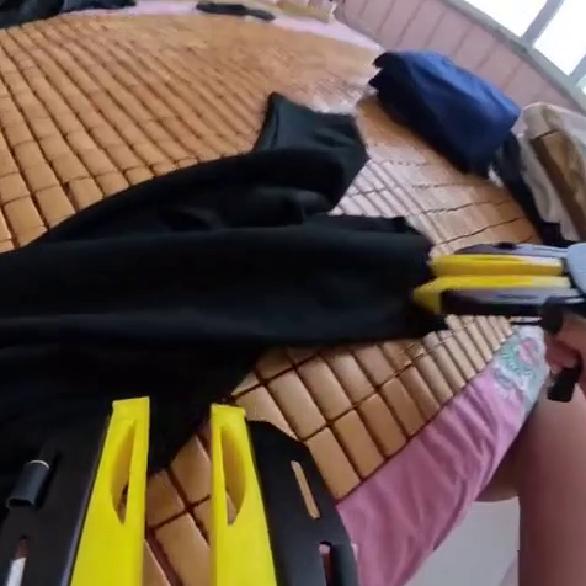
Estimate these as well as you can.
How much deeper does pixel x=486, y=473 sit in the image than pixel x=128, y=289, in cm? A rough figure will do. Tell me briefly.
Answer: How much farther pixel x=486, y=473 is than pixel x=128, y=289 from the camera: 7 centimeters.
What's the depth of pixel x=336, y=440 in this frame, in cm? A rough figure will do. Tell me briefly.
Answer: The z-distance from the camera to pixel x=336, y=440 is 18 centimeters.
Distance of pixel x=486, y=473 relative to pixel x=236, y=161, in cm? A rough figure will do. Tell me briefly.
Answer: The distance separating pixel x=236, y=161 and pixel x=486, y=473 is roughly 31 centimeters.
